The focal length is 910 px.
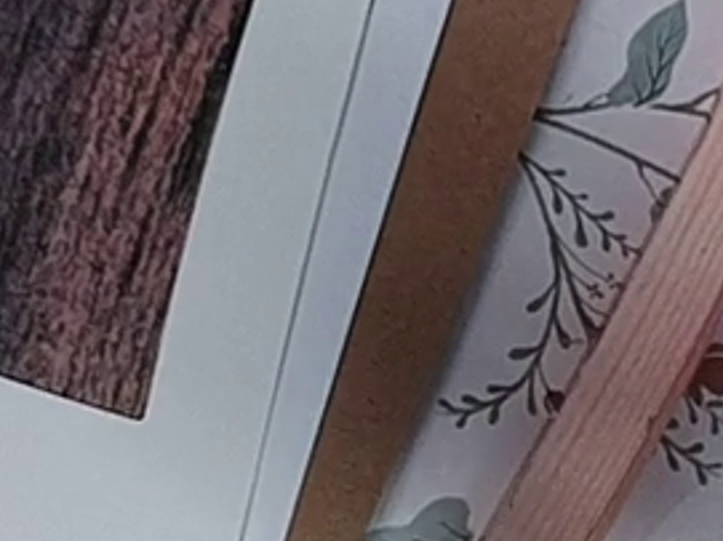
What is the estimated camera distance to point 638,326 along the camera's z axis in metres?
0.152

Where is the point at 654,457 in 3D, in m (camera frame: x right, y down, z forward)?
(0.056, 0.037, 0.167)

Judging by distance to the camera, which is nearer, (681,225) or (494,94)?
(681,225)

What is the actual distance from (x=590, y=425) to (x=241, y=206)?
0.080m

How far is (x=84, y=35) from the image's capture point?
0.637 ft

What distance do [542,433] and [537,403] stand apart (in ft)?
0.055

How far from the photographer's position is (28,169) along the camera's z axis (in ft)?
0.627

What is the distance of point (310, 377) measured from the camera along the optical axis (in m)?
0.175

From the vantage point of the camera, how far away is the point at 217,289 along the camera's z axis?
180 mm

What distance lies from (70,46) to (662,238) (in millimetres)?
133

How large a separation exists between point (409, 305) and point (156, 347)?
52 mm

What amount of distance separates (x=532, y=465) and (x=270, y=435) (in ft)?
0.168

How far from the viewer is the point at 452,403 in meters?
0.175

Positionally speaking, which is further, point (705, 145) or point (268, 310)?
point (268, 310)

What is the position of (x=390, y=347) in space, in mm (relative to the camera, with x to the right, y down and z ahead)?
(6, 15, 173)

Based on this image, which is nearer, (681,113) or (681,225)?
(681,225)

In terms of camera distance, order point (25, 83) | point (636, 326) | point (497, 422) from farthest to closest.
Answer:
1. point (25, 83)
2. point (497, 422)
3. point (636, 326)

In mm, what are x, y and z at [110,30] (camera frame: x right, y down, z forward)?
(-57, -52, 193)

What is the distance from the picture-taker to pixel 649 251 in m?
0.154

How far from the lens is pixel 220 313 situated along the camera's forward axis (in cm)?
17.9

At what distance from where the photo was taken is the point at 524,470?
15.5 centimetres

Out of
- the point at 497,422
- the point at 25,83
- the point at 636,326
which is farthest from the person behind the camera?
the point at 25,83

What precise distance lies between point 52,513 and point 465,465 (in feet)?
0.278
